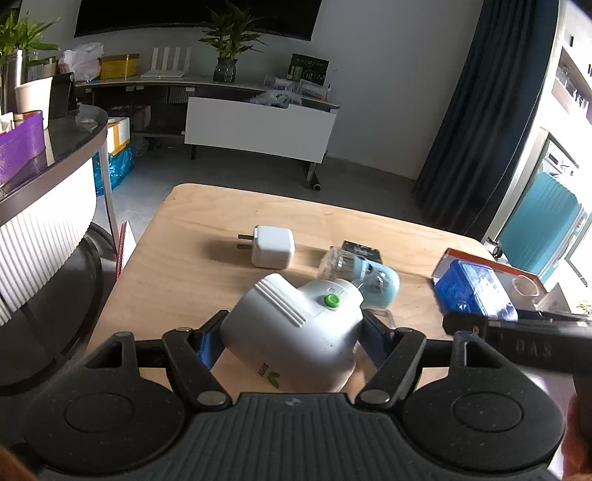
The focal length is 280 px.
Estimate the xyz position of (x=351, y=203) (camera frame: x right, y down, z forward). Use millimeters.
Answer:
(268, -242, 1293)

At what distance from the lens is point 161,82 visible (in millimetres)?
921

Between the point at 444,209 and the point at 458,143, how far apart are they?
0.373 m

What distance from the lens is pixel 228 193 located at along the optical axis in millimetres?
379

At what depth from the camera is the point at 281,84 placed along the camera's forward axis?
1.056 meters

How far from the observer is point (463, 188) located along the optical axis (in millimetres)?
1178

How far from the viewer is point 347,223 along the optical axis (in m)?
0.387

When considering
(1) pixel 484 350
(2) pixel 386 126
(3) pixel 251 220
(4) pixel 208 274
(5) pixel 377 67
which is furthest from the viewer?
(2) pixel 386 126

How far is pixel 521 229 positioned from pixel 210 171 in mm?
1665

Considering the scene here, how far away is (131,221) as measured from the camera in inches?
33.28

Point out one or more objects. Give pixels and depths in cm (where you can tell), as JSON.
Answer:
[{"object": "purple box", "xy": [22, 147]}, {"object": "white cabinet", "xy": [259, 129], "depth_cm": 100.3}, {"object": "teal suitcase", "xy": [544, 229]}, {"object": "green button", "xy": [332, 301], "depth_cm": 11.8}, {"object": "clear cap", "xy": [359, 275]}, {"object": "white charger", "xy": [272, 247], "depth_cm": 26.4}]

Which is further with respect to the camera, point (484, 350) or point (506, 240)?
point (506, 240)

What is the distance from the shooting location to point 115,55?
88.1cm

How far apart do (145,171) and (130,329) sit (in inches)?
46.01

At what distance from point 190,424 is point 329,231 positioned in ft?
1.061

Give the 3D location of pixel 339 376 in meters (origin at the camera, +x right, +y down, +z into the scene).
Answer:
(0.018, 0.050, 0.106)

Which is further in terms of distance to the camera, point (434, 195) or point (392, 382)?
point (434, 195)

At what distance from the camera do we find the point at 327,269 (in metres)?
0.243
